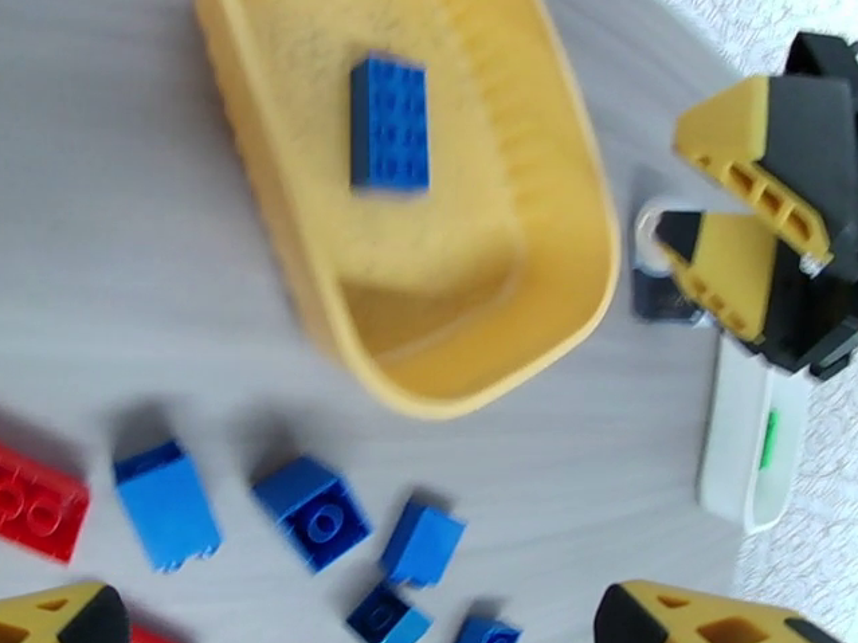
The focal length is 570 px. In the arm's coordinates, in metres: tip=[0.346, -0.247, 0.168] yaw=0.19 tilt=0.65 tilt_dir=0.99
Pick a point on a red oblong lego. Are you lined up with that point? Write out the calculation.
Red oblong lego: at (18, 500)
Going straight down, the gripper lands at: (186, 478)
Offset right in the image ≈ -0.067 m
Offset up in the image ≈ -0.010 m
Image right, in the arm's axes = (cos(yaw), sin(yaw)) = (cos(0.19), sin(0.19)) = (0.982, 0.189)
Image up, in the arm's axes = (-sin(yaw), cos(yaw)) = (-0.189, 0.982)
Move = offset right · image right + offset up · image up = -0.067 · (0.982, 0.189) + (-0.010) · (-0.189, 0.982) = (-0.064, -0.022) m
Target = tip + move = (0.346, -0.247) + (-0.064, -0.022) = (0.282, -0.269) m
Distance to move = √((-0.064)² + (-0.022)²) = 0.068 m
Lined up (within 0.02 m)? 0.068 ≥ 0.02, so no
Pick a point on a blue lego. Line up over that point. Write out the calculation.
Blue lego: at (391, 153)
Going straight down, the gripper lands at: (186, 478)
Offset right in the image ≈ 0.090 m
Offset up in the image ≈ 0.134 m
Image right, in the arm's axes = (cos(yaw), sin(yaw)) = (cos(0.19), sin(0.19)) = (0.982, 0.189)
Image up, in the arm's axes = (-sin(yaw), cos(yaw)) = (-0.189, 0.982)
Move = offset right · image right + offset up · image up = 0.090 · (0.982, 0.189) + 0.134 · (-0.189, 0.982) = (0.063, 0.149) m
Target = tip + move = (0.346, -0.247) + (0.063, 0.149) = (0.409, -0.098) m
Distance to move = √(0.063² + 0.149²) = 0.162 m
Lined up before moving (within 0.02 m)? 0.162 ≥ 0.02, so no
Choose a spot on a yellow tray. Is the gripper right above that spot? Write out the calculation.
Yellow tray: at (451, 291)
Going straight down, the gripper lands at: (186, 478)
Offset right in the image ≈ 0.140 m
Offset up in the image ≈ 0.076 m
Image right, in the arm's axes = (cos(yaw), sin(yaw)) = (cos(0.19), sin(0.19)) = (0.982, 0.189)
Image up, in the arm's axes = (-sin(yaw), cos(yaw)) = (-0.189, 0.982)
Move = offset right · image right + offset up · image up = 0.140 · (0.982, 0.189) + 0.076 · (-0.189, 0.982) = (0.123, 0.101) m
Target = tip + move = (0.346, -0.247) + (0.123, 0.101) = (0.469, -0.146) m
Distance to move = √(0.123² + 0.101²) = 0.159 m
Lined up (within 0.02 m)? 0.159 ≥ 0.02, so no
